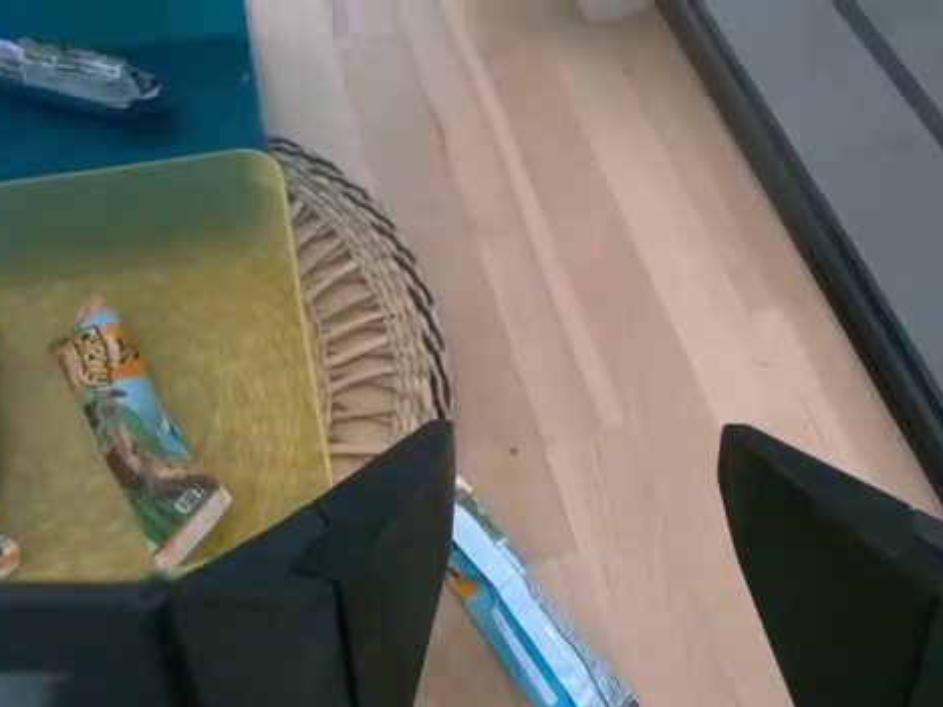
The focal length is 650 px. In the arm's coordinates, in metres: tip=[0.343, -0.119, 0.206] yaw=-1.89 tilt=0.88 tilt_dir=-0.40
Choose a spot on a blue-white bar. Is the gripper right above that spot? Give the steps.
Blue-white bar: pixel (524, 609)
Spot straight below the gripper: (508, 625)
Gap right in the image: about 0.007 m
Gap up in the image: about 0.007 m
Image right, in the arm's axes = (cos(yaw), sin(yaw)) = (cos(-1.89), sin(-1.89)) = (-0.314, -0.949)
Image up, in the arm's axes = (-sin(yaw), cos(yaw)) = (0.949, -0.314)
Move = gap right * image right + gap up * image up = 0.007 * (-0.314, -0.949) + 0.007 * (0.949, -0.314) = (0.004, -0.009) m
Target = tip + move = (0.343, -0.119) + (0.004, -0.009) = (0.347, -0.128) m
Length of the move = sqrt(0.004^2 + (-0.009)^2) = 0.010 m
Lined up (within 0.02 m)? 0.010 < 0.02, so yes
